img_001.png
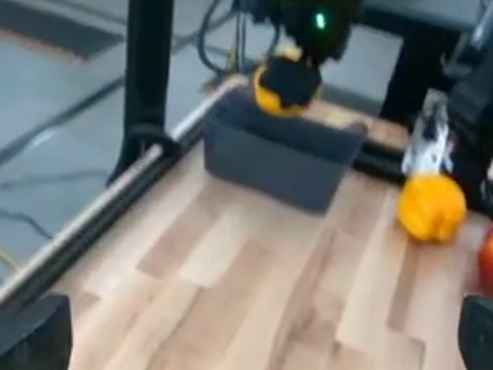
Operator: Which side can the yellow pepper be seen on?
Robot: Right.
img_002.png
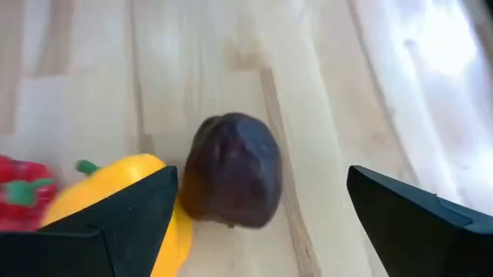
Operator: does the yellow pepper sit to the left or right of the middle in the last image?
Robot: Left.
